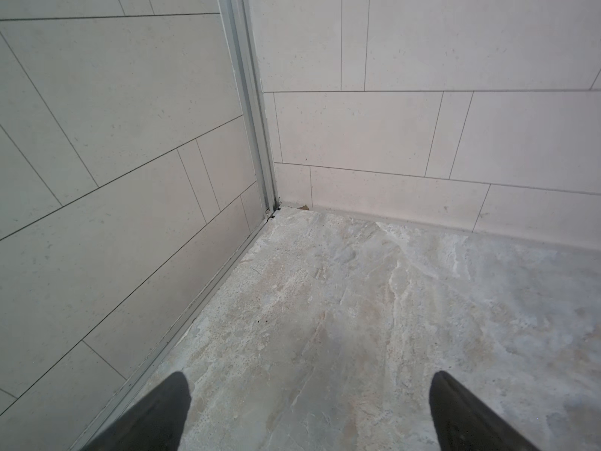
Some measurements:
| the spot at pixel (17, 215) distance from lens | 23cm |
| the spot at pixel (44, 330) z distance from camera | 25cm |
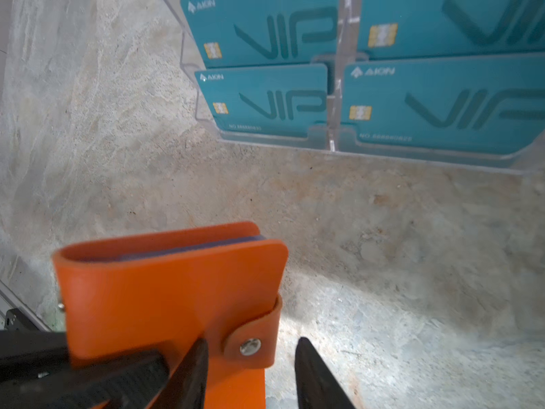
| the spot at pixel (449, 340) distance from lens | 14cm |
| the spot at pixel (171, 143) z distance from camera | 22cm |
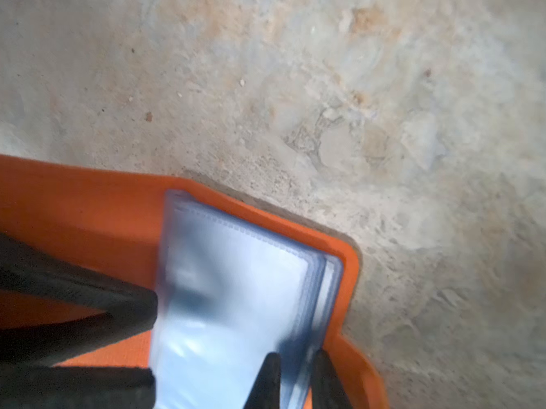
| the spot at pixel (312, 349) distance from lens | 9cm |
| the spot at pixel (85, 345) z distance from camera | 10cm |
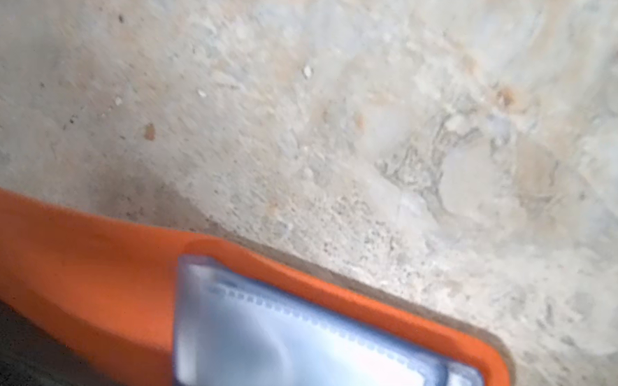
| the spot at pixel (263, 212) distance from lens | 11cm |
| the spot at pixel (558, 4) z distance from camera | 7cm |
